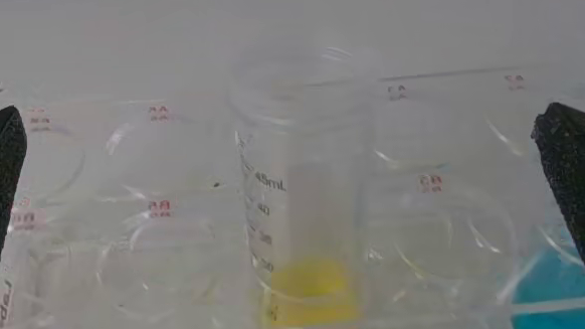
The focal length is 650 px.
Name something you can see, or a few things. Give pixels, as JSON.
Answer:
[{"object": "clear many-holed plastic rack", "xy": [160, 313]}]

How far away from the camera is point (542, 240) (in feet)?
0.85

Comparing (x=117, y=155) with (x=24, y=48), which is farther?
(x=24, y=48)

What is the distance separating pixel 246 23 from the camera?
343 mm

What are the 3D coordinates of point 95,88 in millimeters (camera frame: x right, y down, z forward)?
(-96, -37, 309)

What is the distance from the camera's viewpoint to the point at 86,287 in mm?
237

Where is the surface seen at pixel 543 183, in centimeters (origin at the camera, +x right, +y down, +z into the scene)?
(10.3, 0.8, 28.0)

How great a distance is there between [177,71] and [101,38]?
0.166 feet

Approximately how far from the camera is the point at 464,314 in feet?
0.78

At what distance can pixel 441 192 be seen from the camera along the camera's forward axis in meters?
0.27

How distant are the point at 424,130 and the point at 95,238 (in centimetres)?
15.0

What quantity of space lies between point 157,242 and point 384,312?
89 mm

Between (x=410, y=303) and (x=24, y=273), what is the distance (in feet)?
0.47

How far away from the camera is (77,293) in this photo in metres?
0.23

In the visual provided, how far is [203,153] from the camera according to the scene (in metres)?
0.28

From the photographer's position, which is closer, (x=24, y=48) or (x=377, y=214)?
(x=377, y=214)

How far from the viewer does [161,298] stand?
9.28 inches
